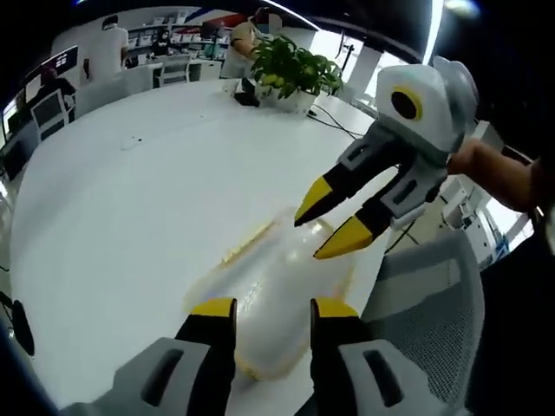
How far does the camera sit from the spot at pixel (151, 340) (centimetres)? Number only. 13.3
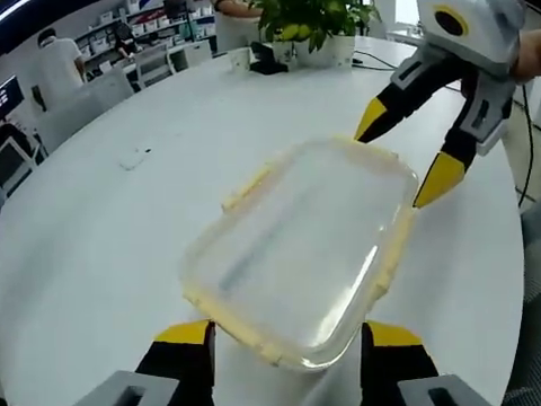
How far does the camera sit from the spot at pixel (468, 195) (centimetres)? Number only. 23.1
